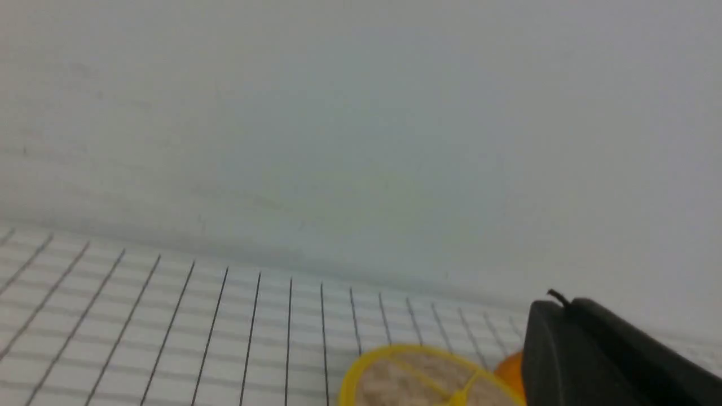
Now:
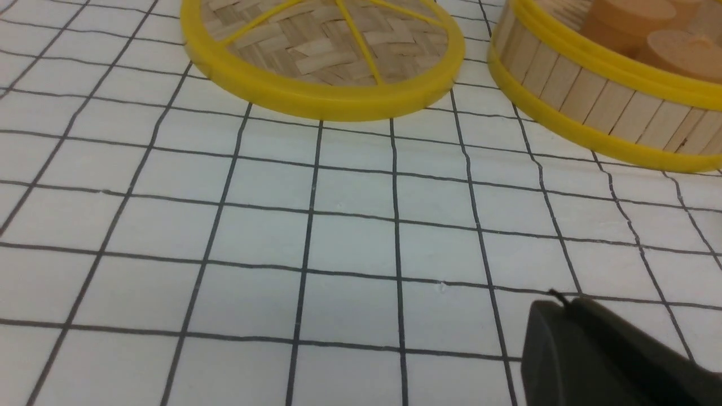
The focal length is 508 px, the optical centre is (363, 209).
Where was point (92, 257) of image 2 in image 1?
out of view
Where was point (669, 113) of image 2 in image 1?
out of view
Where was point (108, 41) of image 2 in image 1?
out of view
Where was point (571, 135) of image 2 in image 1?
out of view
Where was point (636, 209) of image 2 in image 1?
out of view
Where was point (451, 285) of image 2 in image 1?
out of view
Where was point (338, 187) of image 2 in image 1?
out of view
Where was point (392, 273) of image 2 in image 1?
out of view
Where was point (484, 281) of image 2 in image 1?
out of view
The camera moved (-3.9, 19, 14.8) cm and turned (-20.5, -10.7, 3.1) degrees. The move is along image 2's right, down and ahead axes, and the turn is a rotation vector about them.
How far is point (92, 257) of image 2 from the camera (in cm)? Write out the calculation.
In image 1: out of view, so can't triangulate
Depth ≈ 23.8 cm
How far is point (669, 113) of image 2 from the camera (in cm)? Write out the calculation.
In image 1: out of view, so can't triangulate
Depth ≈ 32.9 cm
